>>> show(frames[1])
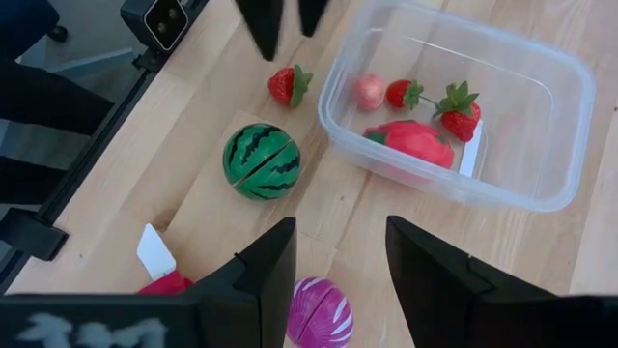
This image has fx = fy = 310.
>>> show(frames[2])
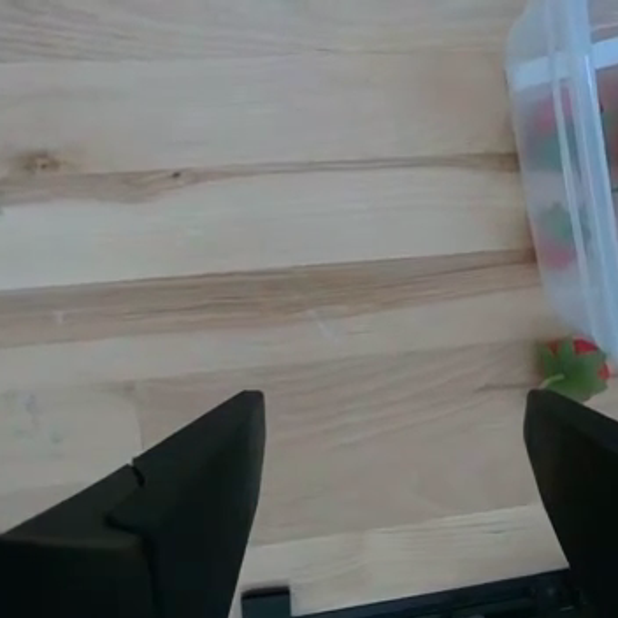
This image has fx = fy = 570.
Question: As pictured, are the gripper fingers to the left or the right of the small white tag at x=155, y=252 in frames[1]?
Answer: right

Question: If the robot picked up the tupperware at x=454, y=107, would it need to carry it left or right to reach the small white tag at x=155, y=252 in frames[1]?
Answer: left

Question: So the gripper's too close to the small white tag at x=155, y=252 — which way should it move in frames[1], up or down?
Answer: up

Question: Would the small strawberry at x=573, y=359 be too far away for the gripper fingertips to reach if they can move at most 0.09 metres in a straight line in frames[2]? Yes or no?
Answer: yes

